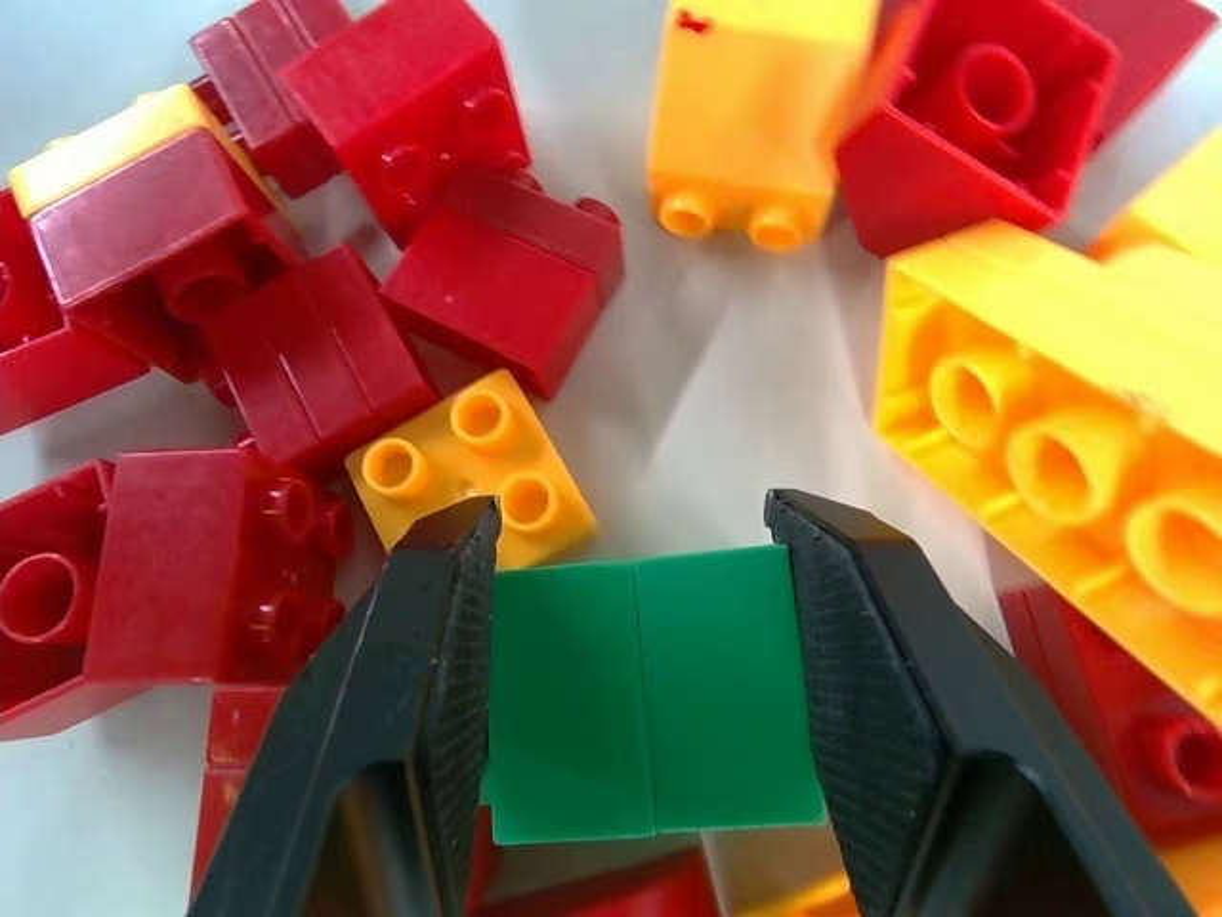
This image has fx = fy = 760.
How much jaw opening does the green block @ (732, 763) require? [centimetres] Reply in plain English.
The green block @ (732, 763) has a width of 1.8 cm.

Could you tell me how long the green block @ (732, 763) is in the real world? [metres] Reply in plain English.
Tip to tip, the green block @ (732, 763) measures about 0.031 m.

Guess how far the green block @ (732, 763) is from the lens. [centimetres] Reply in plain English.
From the viewpoint of this photo, the green block @ (732, 763) is 8.6 cm away.

